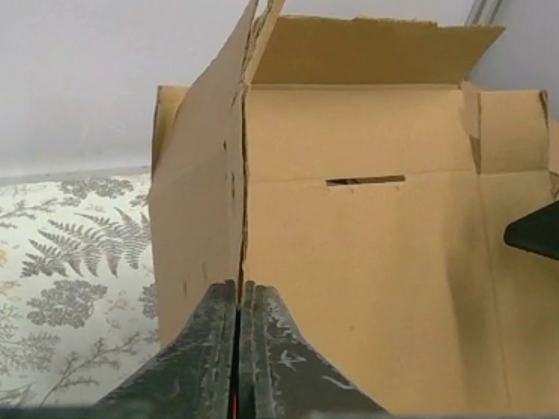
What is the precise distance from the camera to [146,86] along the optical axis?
28.23 inches

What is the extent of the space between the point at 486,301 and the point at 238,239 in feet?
1.068

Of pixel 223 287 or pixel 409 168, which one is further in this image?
pixel 409 168

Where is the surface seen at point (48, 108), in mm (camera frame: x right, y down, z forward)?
(-242, -105, 668)

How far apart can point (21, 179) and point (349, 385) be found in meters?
0.665

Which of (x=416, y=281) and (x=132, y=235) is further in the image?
(x=132, y=235)

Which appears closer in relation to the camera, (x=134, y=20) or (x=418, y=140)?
(x=418, y=140)

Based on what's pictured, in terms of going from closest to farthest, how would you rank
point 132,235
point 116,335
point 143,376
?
point 143,376
point 116,335
point 132,235

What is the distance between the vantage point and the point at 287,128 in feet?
1.312

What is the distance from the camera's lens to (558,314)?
1.455 ft

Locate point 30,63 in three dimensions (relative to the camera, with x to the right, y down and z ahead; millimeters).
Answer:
(-246, -144, 629)

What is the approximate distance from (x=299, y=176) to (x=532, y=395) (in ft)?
0.695

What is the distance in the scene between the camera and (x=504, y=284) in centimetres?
43.3

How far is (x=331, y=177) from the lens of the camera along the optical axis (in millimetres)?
404

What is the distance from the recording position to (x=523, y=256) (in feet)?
1.450

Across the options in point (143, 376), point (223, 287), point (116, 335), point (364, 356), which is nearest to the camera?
point (143, 376)

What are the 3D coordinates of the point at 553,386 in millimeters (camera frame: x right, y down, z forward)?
(182, 118, 433)

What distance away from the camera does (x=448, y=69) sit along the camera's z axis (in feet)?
1.435

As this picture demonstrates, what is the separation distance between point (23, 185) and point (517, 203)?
479 millimetres

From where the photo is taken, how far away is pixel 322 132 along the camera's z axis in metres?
0.408

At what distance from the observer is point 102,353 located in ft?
1.655

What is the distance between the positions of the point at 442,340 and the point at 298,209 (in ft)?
0.408

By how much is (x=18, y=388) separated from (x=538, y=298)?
37.0 cm
